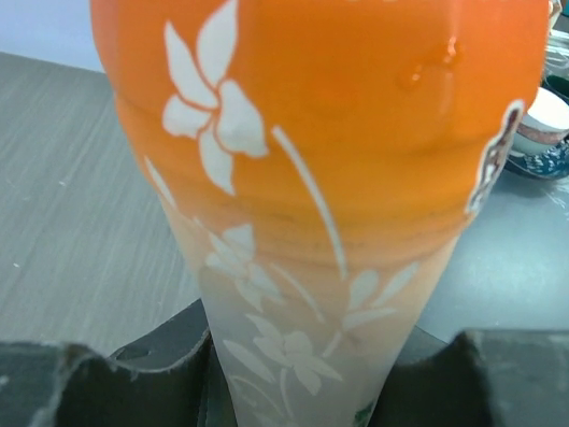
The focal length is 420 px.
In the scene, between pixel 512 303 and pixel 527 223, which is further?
pixel 527 223

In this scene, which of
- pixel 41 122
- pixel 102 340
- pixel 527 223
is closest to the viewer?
pixel 102 340

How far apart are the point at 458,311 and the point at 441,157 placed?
0.530m

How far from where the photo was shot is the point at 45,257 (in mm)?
468

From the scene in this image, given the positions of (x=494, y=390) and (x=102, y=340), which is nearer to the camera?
(x=494, y=390)

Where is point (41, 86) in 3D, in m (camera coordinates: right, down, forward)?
(-0.366, -0.191, 0.648)

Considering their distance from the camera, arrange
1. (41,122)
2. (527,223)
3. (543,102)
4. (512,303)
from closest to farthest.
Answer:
1. (512,303)
2. (41,122)
3. (527,223)
4. (543,102)

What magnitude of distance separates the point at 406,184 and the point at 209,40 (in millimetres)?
26

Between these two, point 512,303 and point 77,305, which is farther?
point 512,303

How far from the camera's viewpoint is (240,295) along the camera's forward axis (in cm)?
6.3

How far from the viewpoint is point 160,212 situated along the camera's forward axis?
1.766ft

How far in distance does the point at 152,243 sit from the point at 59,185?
14.5cm

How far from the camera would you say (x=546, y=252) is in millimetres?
623

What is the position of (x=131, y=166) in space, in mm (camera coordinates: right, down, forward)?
(-206, -64, 578)

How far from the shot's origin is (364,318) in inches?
2.38

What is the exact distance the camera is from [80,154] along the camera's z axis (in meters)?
0.574

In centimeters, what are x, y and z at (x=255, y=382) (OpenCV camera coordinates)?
(-0.5, 3.1, 7.7)

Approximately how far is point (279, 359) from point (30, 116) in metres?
0.658

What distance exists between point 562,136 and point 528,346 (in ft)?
2.649

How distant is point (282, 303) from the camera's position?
0.061 metres

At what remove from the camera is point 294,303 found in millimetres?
61

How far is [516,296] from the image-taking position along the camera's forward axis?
0.554 m

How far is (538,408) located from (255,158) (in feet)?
0.115
